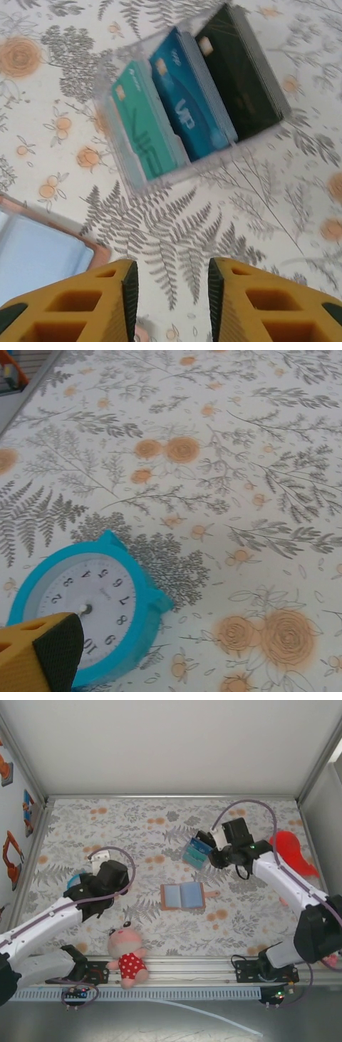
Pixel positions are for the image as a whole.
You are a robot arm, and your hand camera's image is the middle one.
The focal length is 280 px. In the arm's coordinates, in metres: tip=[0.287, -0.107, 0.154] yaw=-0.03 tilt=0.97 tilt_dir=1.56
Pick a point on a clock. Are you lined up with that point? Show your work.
Clock: at (86, 610)
Where the gripper would land if lowered straight down: (222, 658)
Gap right in the image ~ -0.103 m
Gap up in the image ~ 0.032 m
Image right, in the arm's axes = (cos(yaw), sin(yaw)) = (cos(-0.03), sin(-0.03)) = (1.000, -0.030)
Image up, in the arm's axes = (-sin(yaw), cos(yaw)) = (0.030, 1.000)
Move = gap right * image right + gap up * image up = -0.103 * (1.000, -0.030) + 0.032 * (0.030, 1.000) = (-0.102, 0.035) m
Goal = tip + move = (0.287, -0.107) + (-0.102, 0.035) = (0.185, -0.072) m
Distance to move = sqrt((-0.102)**2 + 0.035**2) = 0.108 m
Lined up (within 0.02 m)? 0.108 >= 0.02, so no
